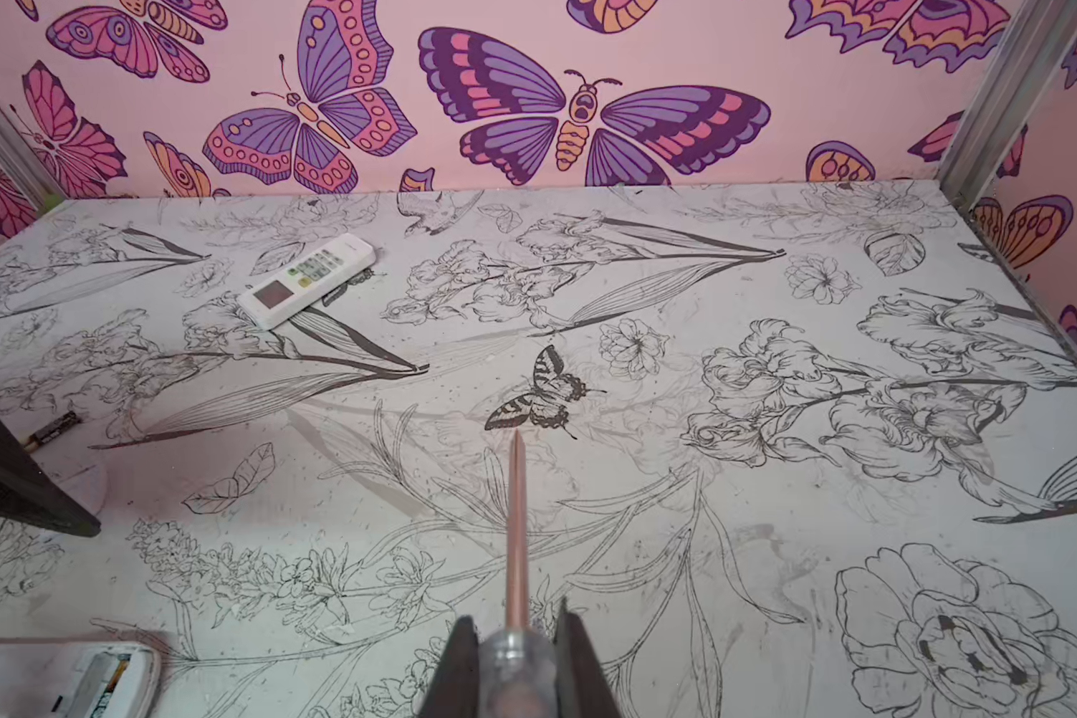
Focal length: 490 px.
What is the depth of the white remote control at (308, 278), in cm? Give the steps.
Actual size ≈ 12.9 cm
Endpoints: (249, 315), (366, 242)
Size in pixels = √((366 − 249)² + (315 − 242)²) = 138 px
Depth = focal length × actual size / size in pixels = 490 × 12.9 / 138 = 45.8 cm
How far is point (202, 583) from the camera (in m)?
0.300
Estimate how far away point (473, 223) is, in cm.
53.8
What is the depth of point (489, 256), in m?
0.493
